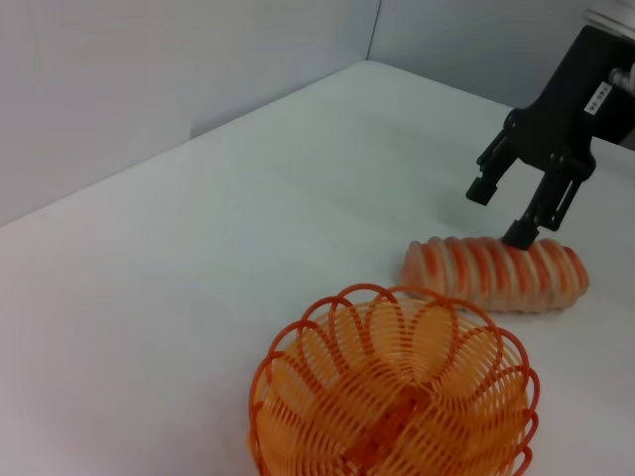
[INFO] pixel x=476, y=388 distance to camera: 0.377m
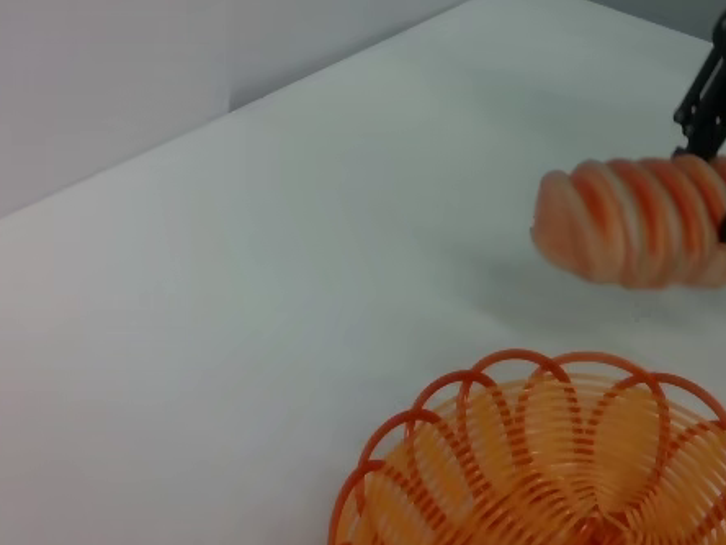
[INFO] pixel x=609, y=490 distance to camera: 0.394m
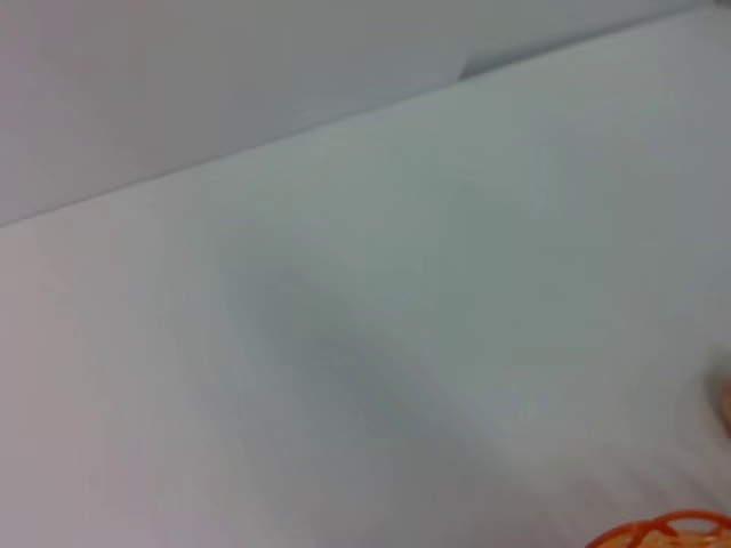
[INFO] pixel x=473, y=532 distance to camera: 0.296m
